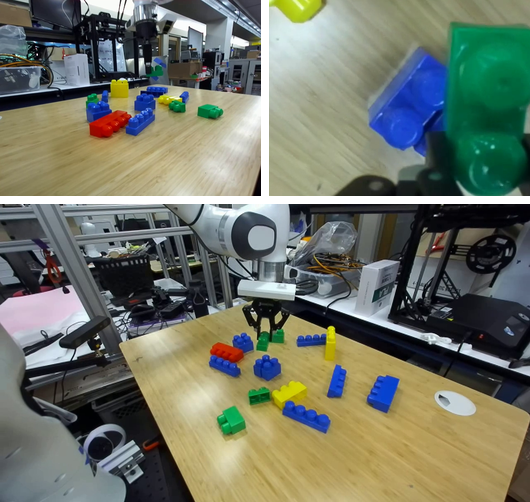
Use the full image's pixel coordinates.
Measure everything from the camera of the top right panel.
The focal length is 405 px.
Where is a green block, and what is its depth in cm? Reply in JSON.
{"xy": [495, 75], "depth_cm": 14.2}
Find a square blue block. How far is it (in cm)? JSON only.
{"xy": [404, 103], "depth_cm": 26.9}
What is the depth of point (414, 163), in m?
0.325
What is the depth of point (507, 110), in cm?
14.9
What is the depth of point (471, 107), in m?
0.152
